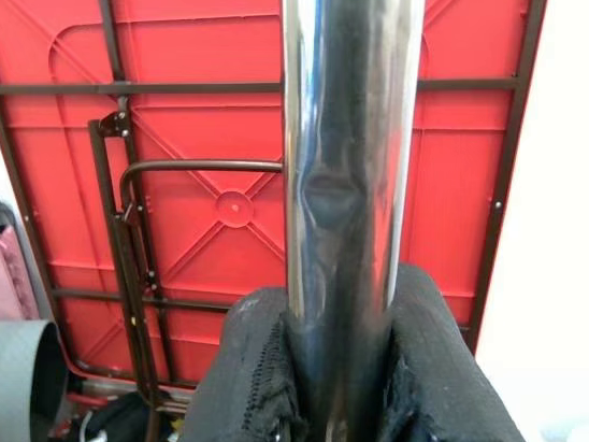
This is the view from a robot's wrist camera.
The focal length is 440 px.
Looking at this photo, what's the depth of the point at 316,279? Around 2.6in
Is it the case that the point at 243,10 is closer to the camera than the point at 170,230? Yes
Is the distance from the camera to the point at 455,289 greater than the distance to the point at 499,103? Yes
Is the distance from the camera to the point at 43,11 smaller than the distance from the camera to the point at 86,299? Yes
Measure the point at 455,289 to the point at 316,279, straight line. Around 30.4in
